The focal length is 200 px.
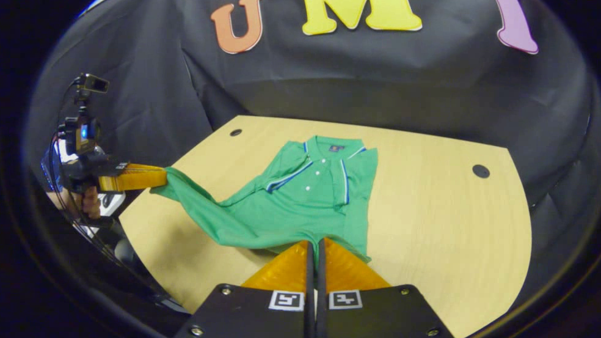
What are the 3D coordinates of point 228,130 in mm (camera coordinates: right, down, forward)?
(-313, -183, 792)

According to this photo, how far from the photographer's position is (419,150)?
0.463 m

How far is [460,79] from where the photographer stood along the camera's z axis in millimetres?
330

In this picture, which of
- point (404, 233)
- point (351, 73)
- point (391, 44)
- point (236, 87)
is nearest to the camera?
point (404, 233)

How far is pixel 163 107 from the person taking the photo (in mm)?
748

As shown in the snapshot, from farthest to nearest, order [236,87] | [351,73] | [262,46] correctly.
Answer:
[236,87] > [262,46] > [351,73]

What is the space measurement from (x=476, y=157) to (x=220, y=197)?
70.7 centimetres

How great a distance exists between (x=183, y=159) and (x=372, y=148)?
2.236 feet

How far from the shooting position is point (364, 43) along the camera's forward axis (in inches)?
16.15

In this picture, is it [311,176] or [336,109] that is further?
[336,109]

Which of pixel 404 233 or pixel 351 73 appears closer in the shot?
pixel 404 233

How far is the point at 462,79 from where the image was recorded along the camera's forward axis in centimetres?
32.6

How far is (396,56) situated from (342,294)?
1.853 ft

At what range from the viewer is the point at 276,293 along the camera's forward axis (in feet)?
0.228

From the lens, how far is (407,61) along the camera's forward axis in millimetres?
384

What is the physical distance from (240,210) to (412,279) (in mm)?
381

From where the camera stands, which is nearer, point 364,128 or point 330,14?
point 330,14

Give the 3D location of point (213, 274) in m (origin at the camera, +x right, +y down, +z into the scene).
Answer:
(-0.174, 0.237, 0.303)

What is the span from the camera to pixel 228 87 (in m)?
0.786

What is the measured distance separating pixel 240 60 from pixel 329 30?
0.394 m

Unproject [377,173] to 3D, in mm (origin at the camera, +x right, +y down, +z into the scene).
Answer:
(179, 15, 433)

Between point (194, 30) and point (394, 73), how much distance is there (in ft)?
3.044

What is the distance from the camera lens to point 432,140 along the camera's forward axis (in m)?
0.480
